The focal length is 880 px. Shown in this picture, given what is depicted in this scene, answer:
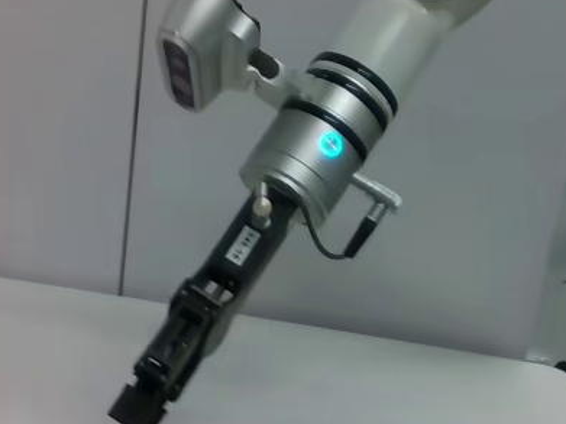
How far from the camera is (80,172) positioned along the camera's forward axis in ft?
2.655

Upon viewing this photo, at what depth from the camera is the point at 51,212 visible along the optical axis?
81.8 centimetres

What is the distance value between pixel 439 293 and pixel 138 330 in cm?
27.9

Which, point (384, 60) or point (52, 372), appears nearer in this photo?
point (384, 60)

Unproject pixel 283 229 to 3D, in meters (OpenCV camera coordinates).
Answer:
(0.000, 0.010, 0.490)

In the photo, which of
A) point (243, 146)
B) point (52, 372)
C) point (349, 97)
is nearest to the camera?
point (349, 97)

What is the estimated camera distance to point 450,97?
2.558 feet

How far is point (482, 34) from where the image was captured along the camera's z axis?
0.768 m

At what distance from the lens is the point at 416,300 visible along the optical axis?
819mm

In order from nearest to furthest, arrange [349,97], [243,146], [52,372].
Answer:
1. [349,97]
2. [52,372]
3. [243,146]

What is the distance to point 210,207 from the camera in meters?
0.812

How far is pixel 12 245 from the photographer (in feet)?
2.709

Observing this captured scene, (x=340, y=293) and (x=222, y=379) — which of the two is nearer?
(x=222, y=379)

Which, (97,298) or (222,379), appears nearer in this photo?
(222,379)

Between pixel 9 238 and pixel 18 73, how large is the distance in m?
0.152

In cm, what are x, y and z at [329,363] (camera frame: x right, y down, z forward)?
(3.8, 12.6, 72.4)

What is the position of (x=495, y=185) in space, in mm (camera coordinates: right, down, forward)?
(190, -23, 793)

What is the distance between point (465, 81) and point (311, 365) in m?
0.281

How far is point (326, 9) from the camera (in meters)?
0.771

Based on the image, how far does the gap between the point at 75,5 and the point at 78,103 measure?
0.276ft

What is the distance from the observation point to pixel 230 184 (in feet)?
2.648

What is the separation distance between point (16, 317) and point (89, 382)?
0.138 meters

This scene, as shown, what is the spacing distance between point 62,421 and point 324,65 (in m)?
0.277
